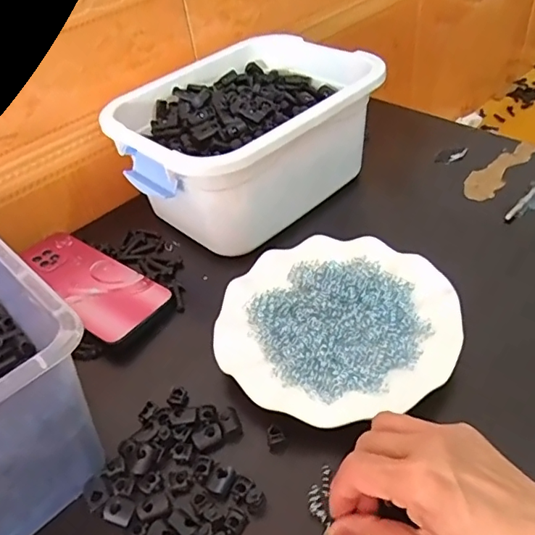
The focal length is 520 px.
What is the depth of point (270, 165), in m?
0.482
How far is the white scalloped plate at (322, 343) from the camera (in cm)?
41.5
